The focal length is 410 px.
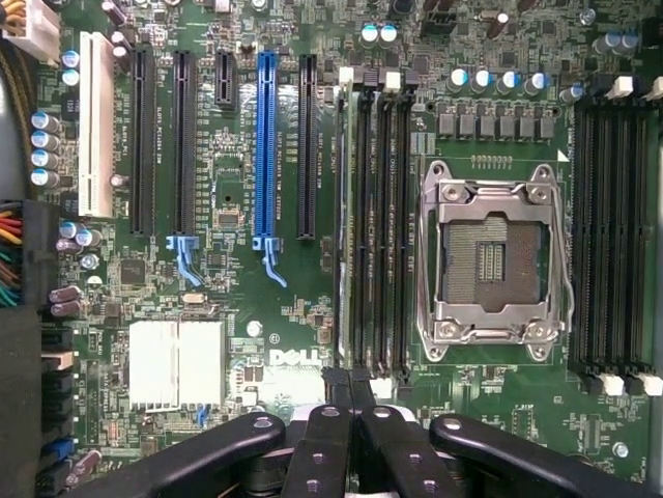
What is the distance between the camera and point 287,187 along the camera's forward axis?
0.679 feet

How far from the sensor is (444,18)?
200mm

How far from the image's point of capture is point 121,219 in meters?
0.204

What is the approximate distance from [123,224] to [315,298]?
4.07 inches

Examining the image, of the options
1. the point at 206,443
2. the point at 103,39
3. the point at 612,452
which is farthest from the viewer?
the point at 612,452

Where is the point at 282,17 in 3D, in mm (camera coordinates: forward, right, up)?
(206, -25, 120)

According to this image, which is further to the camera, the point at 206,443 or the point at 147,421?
the point at 147,421

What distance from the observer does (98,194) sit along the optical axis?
0.191 metres

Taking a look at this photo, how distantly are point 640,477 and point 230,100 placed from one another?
0.957ft

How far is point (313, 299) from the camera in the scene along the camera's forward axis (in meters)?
0.208

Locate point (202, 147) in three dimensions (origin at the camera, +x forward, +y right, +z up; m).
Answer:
(0.206, -0.065, 0.054)

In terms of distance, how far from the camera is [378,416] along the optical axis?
10.8cm

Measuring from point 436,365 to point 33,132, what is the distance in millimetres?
234

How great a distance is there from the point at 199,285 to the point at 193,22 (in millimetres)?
133

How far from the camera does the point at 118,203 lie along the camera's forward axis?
0.203 meters

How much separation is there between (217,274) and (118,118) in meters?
0.092

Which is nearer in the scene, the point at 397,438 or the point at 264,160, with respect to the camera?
the point at 397,438

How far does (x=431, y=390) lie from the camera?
21.2 centimetres

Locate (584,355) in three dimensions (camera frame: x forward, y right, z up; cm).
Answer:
(21.1, 13.3, -5.3)

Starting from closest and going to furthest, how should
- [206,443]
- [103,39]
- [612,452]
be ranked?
[206,443]
[103,39]
[612,452]

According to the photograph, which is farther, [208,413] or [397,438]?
[208,413]

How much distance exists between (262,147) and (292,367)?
0.111 meters

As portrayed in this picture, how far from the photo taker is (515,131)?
0.685 feet
